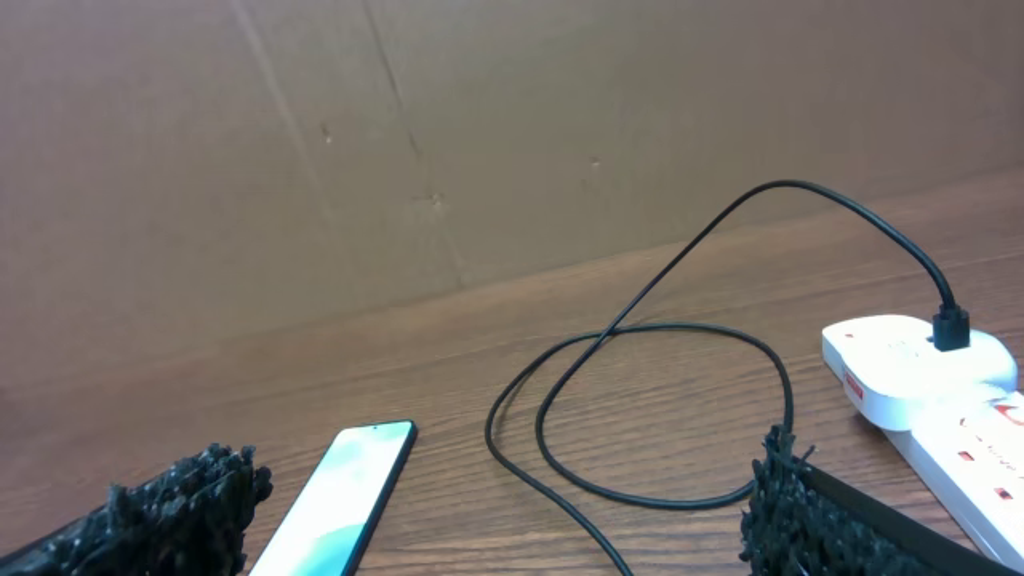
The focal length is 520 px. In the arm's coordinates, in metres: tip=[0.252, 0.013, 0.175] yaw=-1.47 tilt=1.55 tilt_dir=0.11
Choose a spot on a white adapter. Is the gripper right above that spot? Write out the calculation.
White adapter: at (940, 397)
Where the gripper would land: below the image
Offset right in the image ≈ 0.182 m
Offset up in the image ≈ 0.137 m
Image right, in the arm's axes = (cos(yaw), sin(yaw)) = (cos(-1.47), sin(-1.47)) = (0.101, -0.995)
Image up, in the arm's axes = (-sin(yaw), cos(yaw)) = (0.995, 0.101)
Move = offset right × image right + offset up × image up = 0.182 × (0.101, -0.995) + 0.137 × (0.995, 0.101) = (0.155, -0.167) m
Target = tip + move = (0.252, 0.013) + (0.155, -0.167) = (0.407, -0.154) m
Distance to move = √(0.155² + (-0.167)²) = 0.228 m
Lined up (within 0.02 m)? 0.228 ≥ 0.02, so no
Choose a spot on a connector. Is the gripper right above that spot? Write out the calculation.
Connector: at (951, 322)
Where the gripper would land: below the image
Offset right in the image ≈ 0.198 m
Offset up in the image ≈ 0.155 m
Image right, in the arm's axes = (cos(yaw), sin(yaw)) = (cos(-1.47), sin(-1.47)) = (0.101, -0.995)
Image up, in the arm's axes = (-sin(yaw), cos(yaw)) = (0.995, 0.101)
Move = offset right × image right + offset up × image up = 0.198 × (0.101, -0.995) + 0.155 × (0.995, 0.101) = (0.174, -0.181) m
Target = tip + move = (0.252, 0.013) + (0.174, -0.181) = (0.426, -0.168) m
Distance to move = √(0.174² + (-0.181)²) = 0.251 m
Lined up (within 0.02 m)? 0.251 ≥ 0.02, so no
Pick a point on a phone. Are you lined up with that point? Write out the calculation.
Phone: at (317, 543)
Where the gripper would land: below the image
Offset right in the image ≈ -0.186 m
Offset up in the image ≈ 0.162 m
Image right, in the arm's axes = (cos(yaw), sin(yaw)) = (cos(-1.47), sin(-1.47)) = (0.101, -0.995)
Image up, in the arm's axes = (-sin(yaw), cos(yaw)) = (0.995, 0.101)
Move = offset right × image right + offset up × image up = -0.186 × (0.101, -0.995) + 0.162 × (0.995, 0.101) = (0.142, 0.201) m
Target = tip + move = (0.252, 0.013) + (0.142, 0.201) = (0.394, 0.214) m
Distance to move = √(0.142² + 0.201²) = 0.246 m
Lined up (within 0.02 m)? 0.246 ≥ 0.02, so no
